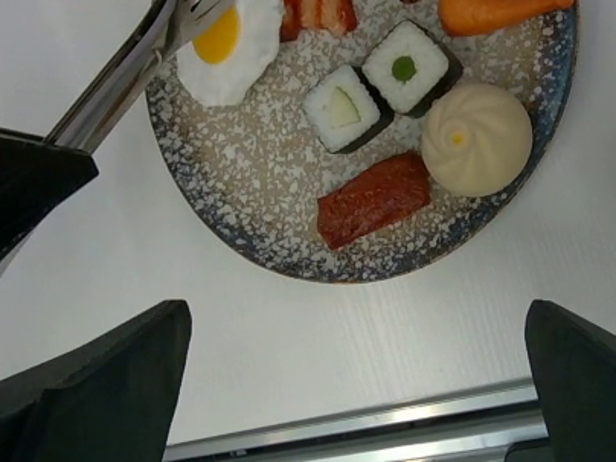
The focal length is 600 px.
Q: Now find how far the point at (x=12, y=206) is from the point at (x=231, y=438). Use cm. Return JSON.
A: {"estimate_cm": 24.0}
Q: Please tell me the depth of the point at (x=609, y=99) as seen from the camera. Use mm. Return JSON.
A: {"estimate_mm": 304}
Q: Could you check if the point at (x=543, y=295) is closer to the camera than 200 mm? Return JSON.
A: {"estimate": false}
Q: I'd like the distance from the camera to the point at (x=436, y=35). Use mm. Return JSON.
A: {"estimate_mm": 333}
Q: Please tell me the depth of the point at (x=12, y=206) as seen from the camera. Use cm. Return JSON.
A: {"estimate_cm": 27.6}
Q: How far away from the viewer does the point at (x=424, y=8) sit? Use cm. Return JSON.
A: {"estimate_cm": 33.5}
